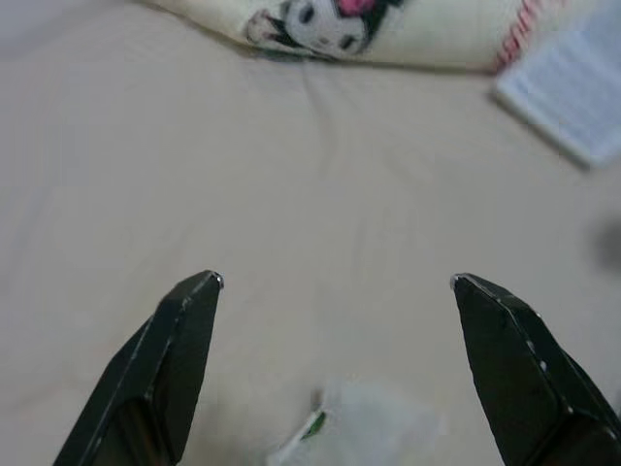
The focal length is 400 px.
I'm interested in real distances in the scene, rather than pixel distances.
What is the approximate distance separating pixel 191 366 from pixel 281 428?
0.792 ft

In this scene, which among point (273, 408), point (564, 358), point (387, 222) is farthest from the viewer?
point (387, 222)

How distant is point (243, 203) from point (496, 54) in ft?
1.456

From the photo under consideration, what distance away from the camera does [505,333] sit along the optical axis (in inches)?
3.32

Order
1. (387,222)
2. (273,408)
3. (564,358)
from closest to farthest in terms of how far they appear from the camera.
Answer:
(564,358), (273,408), (387,222)

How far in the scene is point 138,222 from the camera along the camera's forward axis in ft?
1.250

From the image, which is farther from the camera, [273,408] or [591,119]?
[591,119]

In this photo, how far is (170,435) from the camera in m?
0.075

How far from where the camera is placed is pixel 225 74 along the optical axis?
1.657ft

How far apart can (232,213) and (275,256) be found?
0.219 ft

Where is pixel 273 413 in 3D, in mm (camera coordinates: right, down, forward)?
(-31, 137, 299)

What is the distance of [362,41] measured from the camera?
511 millimetres

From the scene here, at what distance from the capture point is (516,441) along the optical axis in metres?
0.078

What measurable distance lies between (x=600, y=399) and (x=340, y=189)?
381 mm

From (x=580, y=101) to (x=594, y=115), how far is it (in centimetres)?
2.8

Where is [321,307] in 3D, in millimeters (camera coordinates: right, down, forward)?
(7, 67, 352)

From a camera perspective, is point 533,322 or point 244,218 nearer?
point 533,322

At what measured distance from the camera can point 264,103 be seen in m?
0.494

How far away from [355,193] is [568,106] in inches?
13.68

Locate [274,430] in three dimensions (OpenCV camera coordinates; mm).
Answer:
(-30, 149, 295)

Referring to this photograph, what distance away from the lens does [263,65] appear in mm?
523

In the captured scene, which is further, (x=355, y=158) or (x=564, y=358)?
(x=355, y=158)

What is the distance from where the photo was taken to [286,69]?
52.6cm
